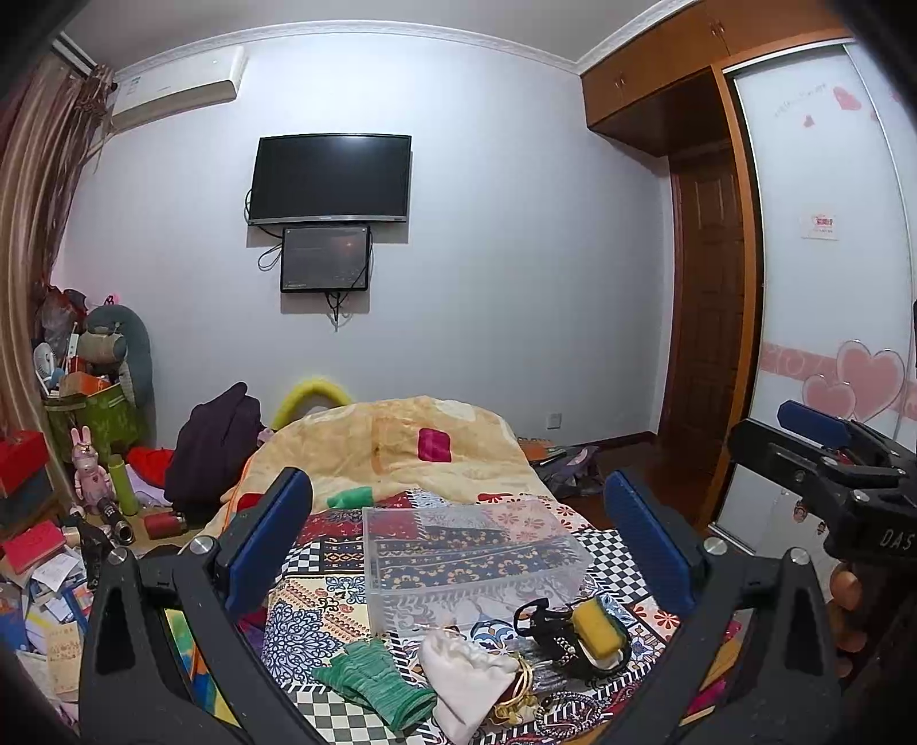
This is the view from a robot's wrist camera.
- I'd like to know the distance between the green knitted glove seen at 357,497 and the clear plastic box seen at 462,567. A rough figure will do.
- Around 30 centimeters.
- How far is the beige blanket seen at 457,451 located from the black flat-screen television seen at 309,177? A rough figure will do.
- Around 130 centimeters.
